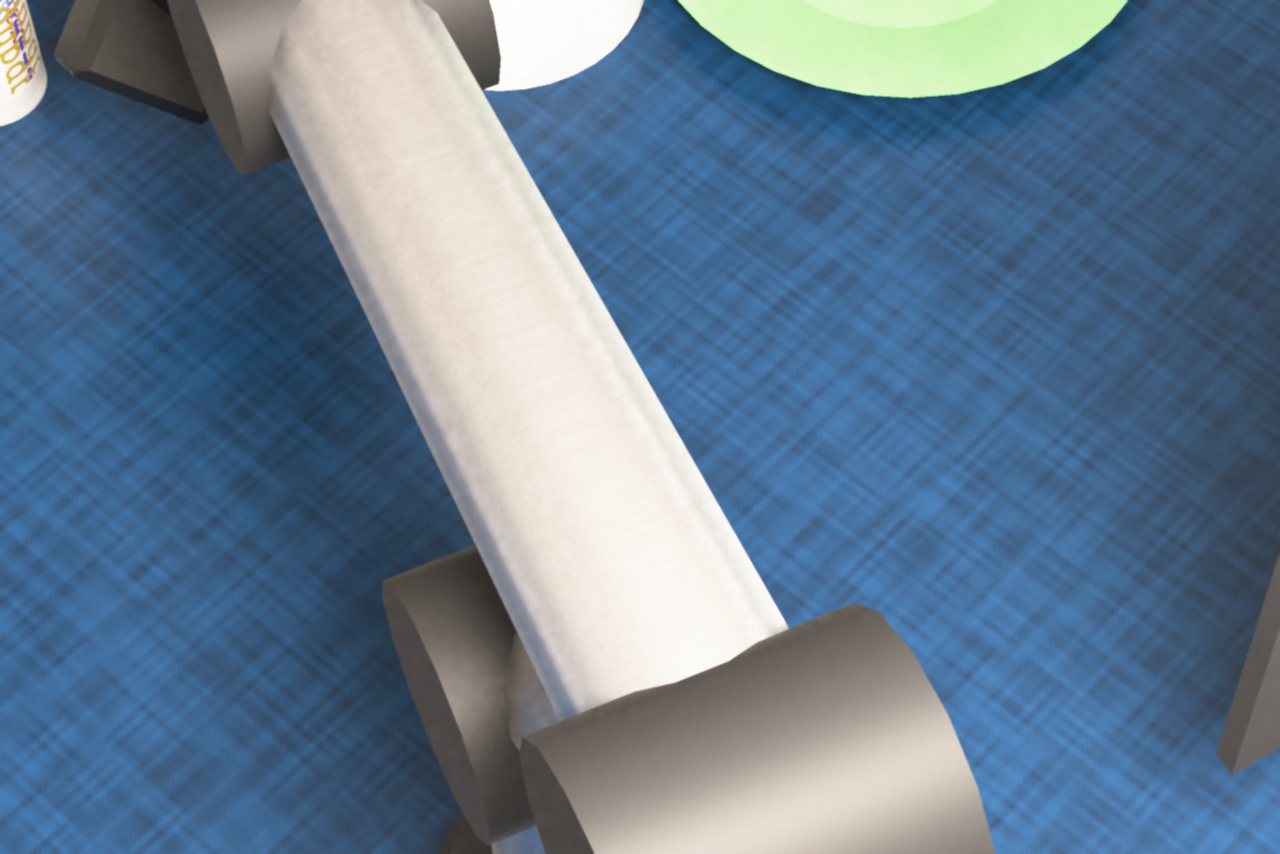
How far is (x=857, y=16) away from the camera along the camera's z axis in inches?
46.89

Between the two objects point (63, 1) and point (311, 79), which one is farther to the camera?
point (63, 1)

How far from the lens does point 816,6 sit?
1194mm

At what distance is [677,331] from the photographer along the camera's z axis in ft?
3.653

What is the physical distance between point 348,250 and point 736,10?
0.387m

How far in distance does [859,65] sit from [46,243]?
321 mm

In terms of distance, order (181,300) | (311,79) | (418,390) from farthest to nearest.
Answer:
(181,300)
(311,79)
(418,390)

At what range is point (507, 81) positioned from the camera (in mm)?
1174

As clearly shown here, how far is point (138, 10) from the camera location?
1.039 metres

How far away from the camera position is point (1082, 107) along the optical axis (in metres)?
1.169

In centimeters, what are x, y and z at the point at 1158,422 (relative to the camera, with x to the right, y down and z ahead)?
(18.8, -0.2, 108.8)

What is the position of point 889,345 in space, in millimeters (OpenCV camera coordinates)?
(92, -30, 1108)

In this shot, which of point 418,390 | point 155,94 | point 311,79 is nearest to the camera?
point 418,390

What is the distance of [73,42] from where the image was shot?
3.439ft

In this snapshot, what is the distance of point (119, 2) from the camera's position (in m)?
1.035

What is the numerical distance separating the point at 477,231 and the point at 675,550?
0.435 ft

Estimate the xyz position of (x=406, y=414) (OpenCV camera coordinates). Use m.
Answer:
(-0.085, -0.005, 1.095)

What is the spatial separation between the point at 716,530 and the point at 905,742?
9.2 centimetres

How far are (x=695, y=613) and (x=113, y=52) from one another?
1.425 feet

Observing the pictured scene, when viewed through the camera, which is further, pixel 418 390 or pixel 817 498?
pixel 817 498

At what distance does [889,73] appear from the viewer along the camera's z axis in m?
1.163

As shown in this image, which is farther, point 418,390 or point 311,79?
point 311,79

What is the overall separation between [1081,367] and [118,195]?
1.224 ft
